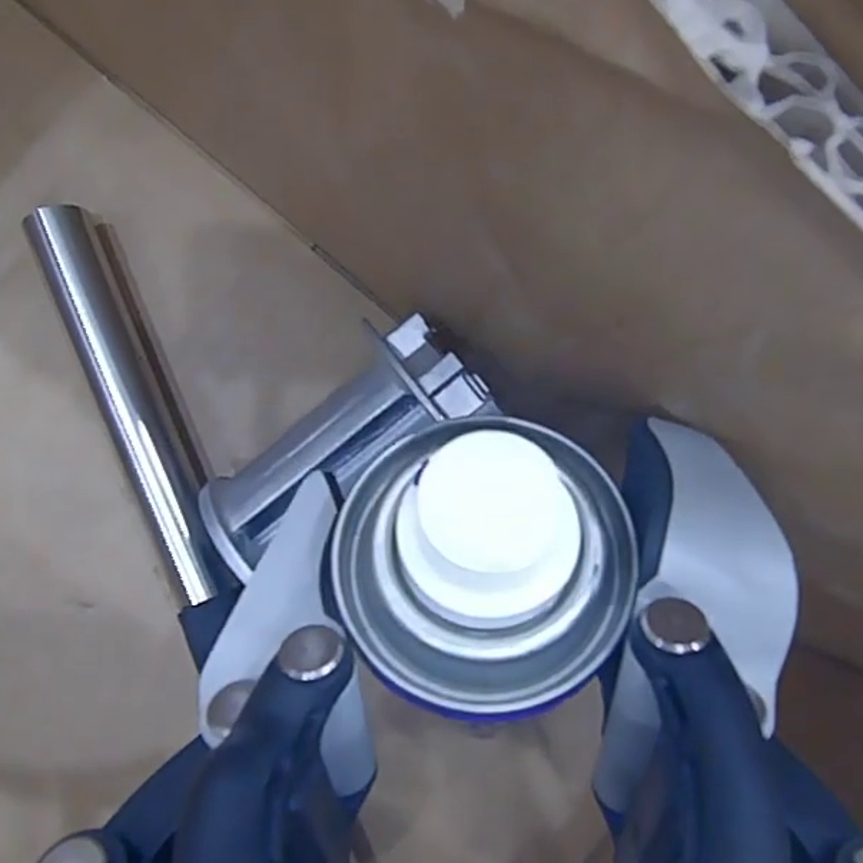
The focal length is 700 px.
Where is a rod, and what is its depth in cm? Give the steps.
Pixel: (90, 289)
Edges: (56, 205), (217, 592)
Size in the image = √((217 − 56)² + (592 − 205)²) = 419 px
Physical size ≈ 10.0 cm
Distance from the camera = focal length × physical size ÷ size in the image = 700 × 10.0 ÷ 419 = 16.7 cm
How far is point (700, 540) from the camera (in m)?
0.095
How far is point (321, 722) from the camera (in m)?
0.081
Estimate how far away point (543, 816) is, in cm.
19.7
